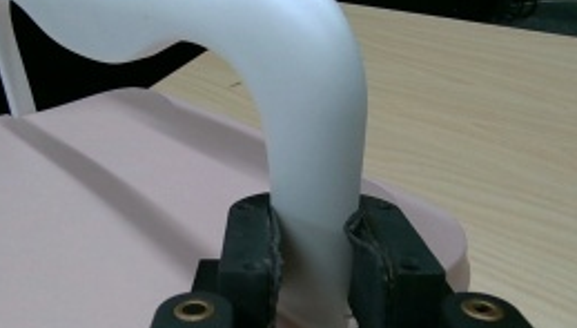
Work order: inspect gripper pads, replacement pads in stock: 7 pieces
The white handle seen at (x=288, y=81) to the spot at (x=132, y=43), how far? ~51 mm
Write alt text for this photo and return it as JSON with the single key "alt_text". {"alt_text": "Black gripper jaws around a curved white handle, with a smooth pink surface and a light wood-grain tabletop behind."}
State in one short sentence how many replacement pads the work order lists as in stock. The work order lists 7 pieces in stock.
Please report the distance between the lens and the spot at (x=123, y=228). ~157 mm
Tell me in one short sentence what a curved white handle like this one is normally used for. It is normally used for holding or lifting the thing it belongs to.
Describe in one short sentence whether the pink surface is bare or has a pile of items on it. The visible part of the pink surface is bare, with no pile of items on it.
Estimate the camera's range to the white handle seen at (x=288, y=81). ~86 mm
